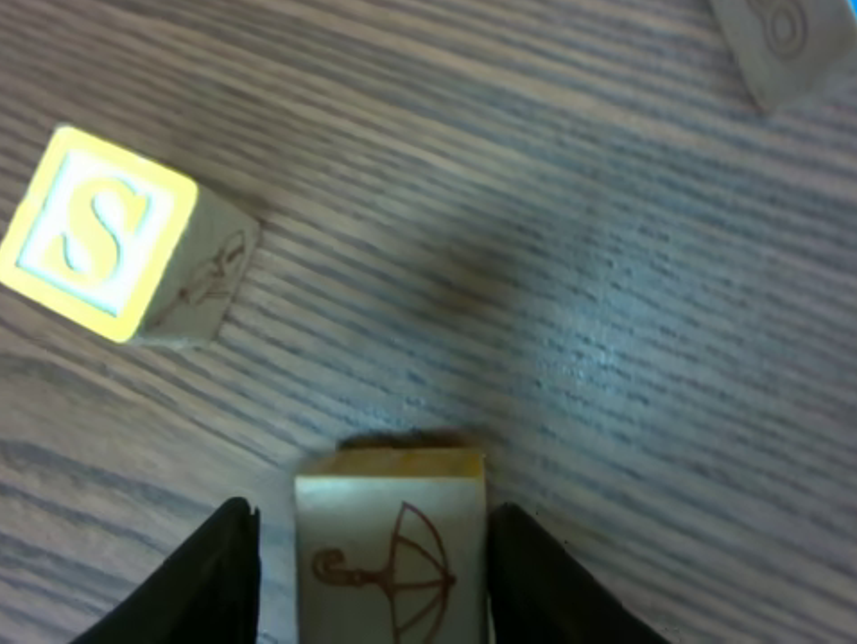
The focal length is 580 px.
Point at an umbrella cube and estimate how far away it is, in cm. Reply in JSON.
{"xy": [389, 501], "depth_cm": 8.6}
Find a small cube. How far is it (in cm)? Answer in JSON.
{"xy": [128, 246], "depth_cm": 9.7}
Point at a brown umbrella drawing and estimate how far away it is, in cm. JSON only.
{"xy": [330, 571], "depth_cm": 8.5}
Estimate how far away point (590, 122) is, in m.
0.118
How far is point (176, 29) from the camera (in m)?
0.133
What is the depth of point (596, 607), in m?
0.062
